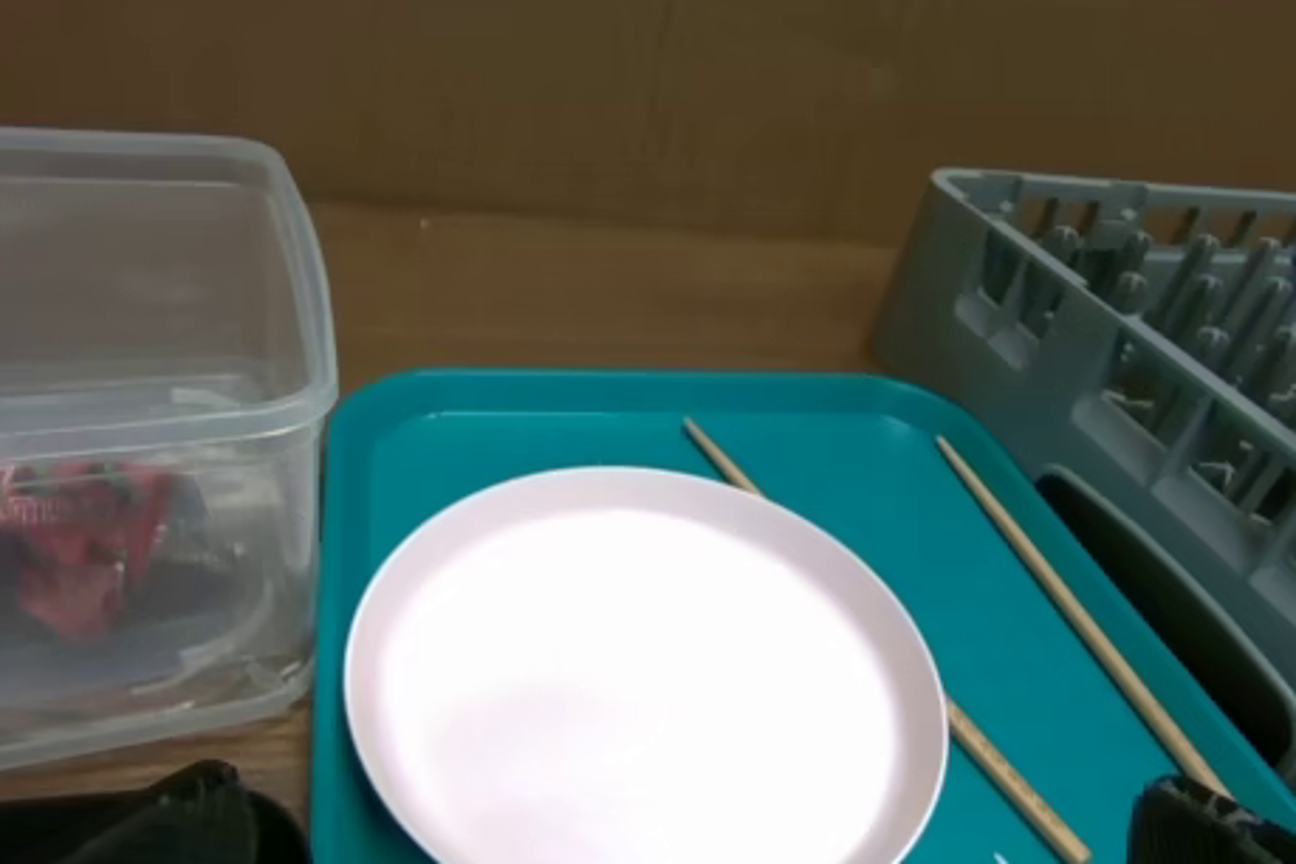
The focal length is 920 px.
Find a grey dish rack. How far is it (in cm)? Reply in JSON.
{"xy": [1147, 283], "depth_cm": 55.9}
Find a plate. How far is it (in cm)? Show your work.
Pixel: (650, 727)
Opposite edges: (348, 708), (941, 708)
Size in pixels = 941 - 348 = 593 px
Physical size ~ 17.9 cm
Depth = focal length * physical size / size in pixels = 920 * 17.9 / 593 = 27.8 cm
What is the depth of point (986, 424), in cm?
44.5
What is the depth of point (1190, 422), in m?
0.349
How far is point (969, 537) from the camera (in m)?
0.399
